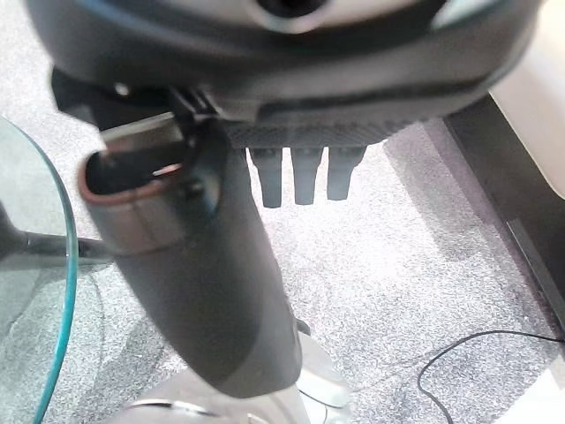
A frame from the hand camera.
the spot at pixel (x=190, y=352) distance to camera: 3.0in
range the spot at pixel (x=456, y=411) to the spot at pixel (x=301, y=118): 26.3in
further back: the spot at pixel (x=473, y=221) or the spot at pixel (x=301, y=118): The spot at pixel (x=473, y=221)
